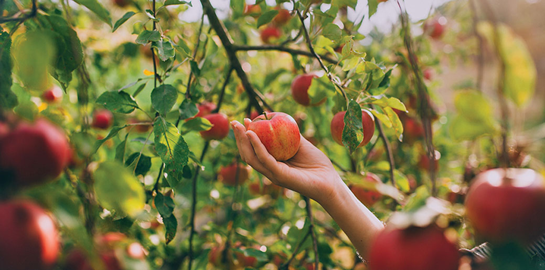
<question>Answer this for the image: point [530, 200] closer to the camera than the apple @ [277, 134]? True or false?</question>
<answer>true</answer>
<question>Estimate the real-world distance between the apple @ [277, 134] and point [479, 219].</question>
<answer>12.3in</answer>
<question>So how far away from us is point [479, 219] in this picture?</question>
<answer>10.2in</answer>
<question>What's the depth to point [525, 204]?</question>
<answer>9.9in</answer>
